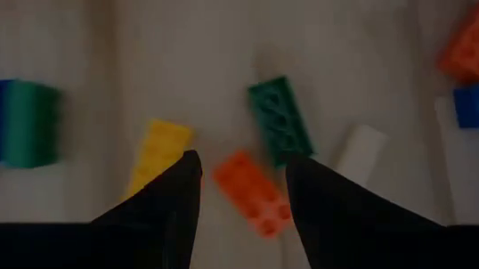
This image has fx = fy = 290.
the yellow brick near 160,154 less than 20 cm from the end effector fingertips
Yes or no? yes
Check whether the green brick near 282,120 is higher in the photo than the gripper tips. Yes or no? yes
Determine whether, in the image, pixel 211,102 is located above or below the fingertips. above
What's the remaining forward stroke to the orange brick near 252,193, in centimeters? 8.1 cm
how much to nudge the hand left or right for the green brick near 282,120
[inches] right: 1.4 in
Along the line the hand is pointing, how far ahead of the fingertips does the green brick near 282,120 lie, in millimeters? 102 mm
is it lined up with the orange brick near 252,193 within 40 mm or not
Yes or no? no
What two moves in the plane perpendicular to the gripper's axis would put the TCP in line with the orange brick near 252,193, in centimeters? right: 1.2 cm, then down: 6.9 cm
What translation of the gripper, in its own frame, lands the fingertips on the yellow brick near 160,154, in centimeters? left: 5.5 cm, then down: 4.4 cm, then forward: 9.4 cm
